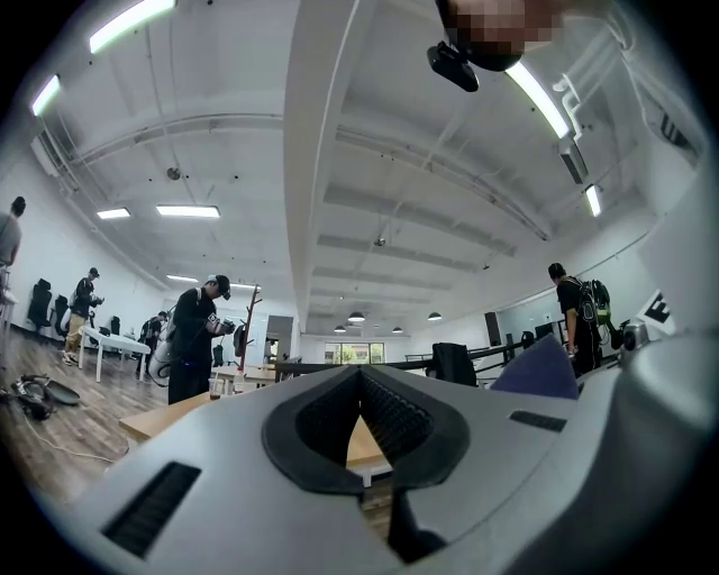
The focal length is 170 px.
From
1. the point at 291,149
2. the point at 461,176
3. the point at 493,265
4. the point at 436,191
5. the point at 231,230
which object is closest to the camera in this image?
the point at 291,149

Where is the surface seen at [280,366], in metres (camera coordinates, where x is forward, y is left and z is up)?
(1.179, 0.607, -0.640)

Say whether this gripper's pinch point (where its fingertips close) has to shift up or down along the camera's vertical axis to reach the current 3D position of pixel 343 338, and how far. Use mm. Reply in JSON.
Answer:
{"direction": "down", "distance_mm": 2045}

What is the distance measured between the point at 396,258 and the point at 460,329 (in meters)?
3.977

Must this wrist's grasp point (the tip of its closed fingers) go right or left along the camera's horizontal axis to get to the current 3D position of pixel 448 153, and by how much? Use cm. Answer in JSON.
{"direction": "right", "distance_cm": 125.0}

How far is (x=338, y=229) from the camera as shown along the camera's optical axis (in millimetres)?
3844

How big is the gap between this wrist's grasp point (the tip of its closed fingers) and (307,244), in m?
1.765

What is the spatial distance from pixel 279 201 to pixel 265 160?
0.877 metres

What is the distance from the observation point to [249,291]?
17.993 ft

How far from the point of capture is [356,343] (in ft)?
20.968

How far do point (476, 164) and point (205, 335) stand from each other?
390.5 centimetres

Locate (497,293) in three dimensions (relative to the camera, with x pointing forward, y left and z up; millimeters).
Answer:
(5066, -4931, -326)

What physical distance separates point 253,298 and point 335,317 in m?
5.481

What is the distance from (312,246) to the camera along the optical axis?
4.062 metres

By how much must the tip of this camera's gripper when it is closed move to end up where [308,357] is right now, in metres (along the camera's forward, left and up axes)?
(5.758, 1.858, -2.659)

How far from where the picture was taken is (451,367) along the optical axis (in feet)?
4.353

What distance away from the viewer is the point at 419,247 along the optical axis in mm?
4528

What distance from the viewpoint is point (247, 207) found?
2.925 metres

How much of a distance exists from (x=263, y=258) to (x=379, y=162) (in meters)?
4.145

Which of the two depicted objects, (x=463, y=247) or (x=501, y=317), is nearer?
(x=463, y=247)

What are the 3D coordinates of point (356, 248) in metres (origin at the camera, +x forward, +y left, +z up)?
(4.286, 0.045, 0.919)

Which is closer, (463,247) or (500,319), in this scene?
(463,247)

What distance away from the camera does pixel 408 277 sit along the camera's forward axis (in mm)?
5829

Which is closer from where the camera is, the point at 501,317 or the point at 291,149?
the point at 291,149

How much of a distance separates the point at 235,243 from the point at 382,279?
4602 mm

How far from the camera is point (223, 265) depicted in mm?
4793

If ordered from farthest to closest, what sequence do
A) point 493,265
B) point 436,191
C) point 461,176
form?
point 493,265
point 436,191
point 461,176
